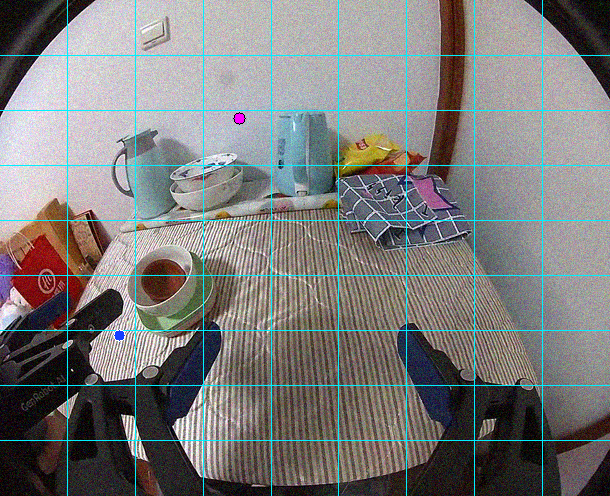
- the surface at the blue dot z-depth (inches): 11.7
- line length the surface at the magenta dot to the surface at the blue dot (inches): 23.0
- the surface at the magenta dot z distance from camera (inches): 20.8
